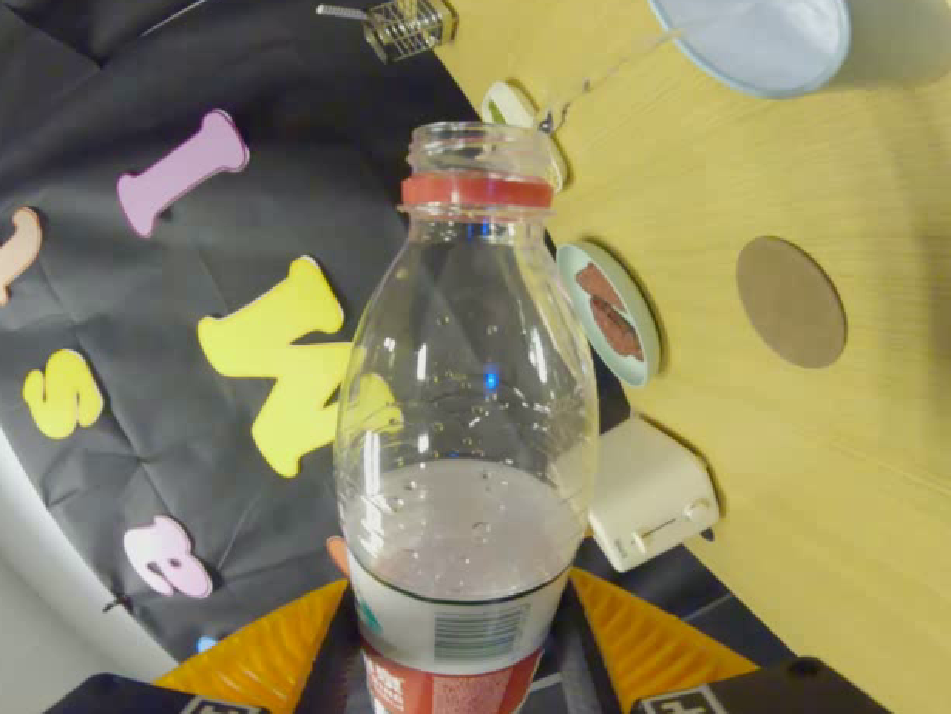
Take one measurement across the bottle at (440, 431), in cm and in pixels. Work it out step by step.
Physical size ≈ 5.3 cm
Edges: (339, 419), (595, 451)
Size in pixels = sqrt((595 - 339)^2 + (451 - 419)^2) = 258 px
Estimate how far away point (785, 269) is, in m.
0.301
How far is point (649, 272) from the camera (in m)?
0.512
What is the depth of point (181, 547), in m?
0.974
